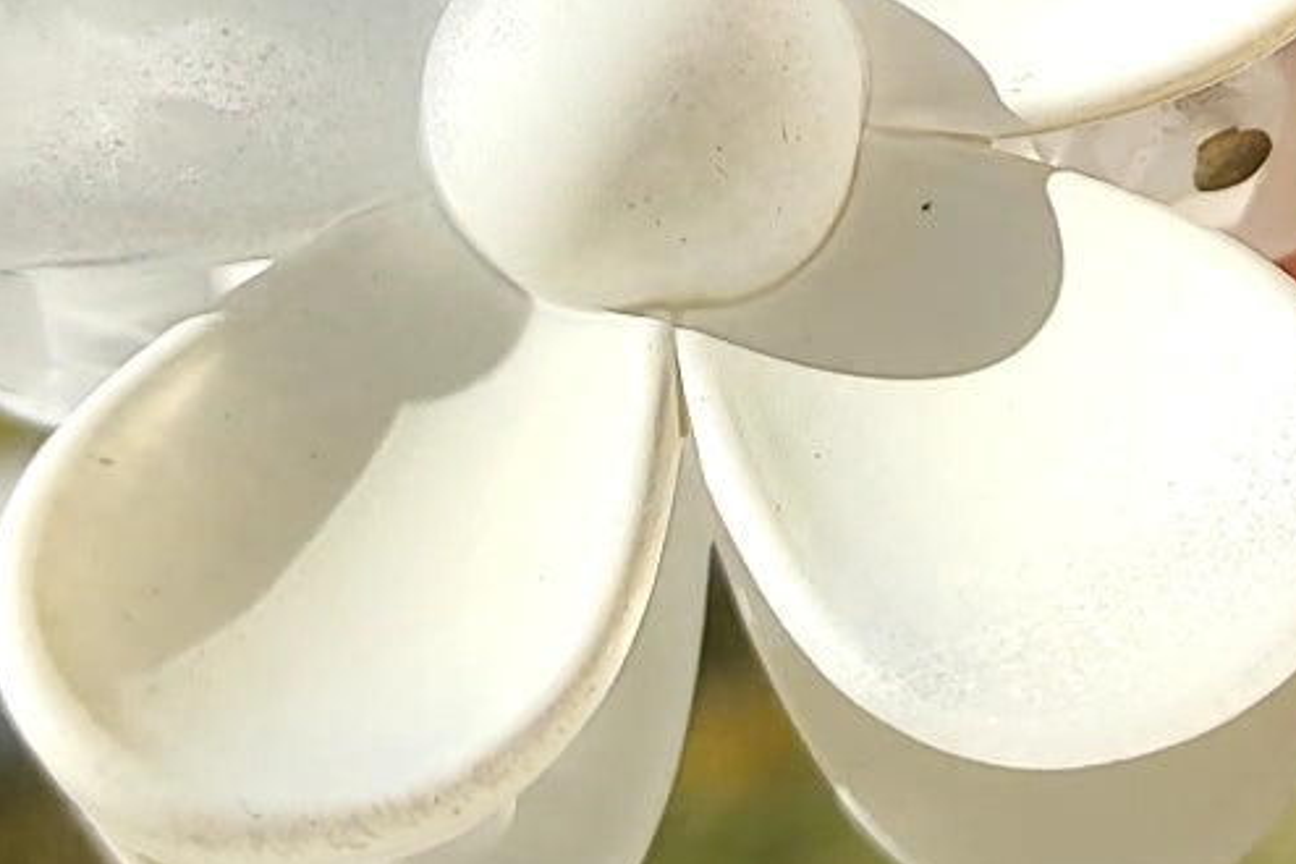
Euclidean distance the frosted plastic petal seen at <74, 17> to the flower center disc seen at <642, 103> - 0.026 metres.
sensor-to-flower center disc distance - 0.149 metres.
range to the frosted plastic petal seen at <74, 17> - 0.160 metres.
